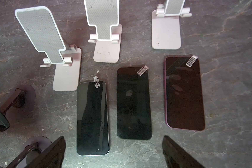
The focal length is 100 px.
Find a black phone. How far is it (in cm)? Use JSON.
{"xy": [134, 104], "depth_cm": 21.6}
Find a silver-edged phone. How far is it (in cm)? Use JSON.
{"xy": [92, 117], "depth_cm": 21.8}
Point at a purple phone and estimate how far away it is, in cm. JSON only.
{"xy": [184, 93], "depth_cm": 20.8}
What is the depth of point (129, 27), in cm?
27.5
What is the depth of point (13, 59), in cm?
29.7
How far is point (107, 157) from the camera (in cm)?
20.4
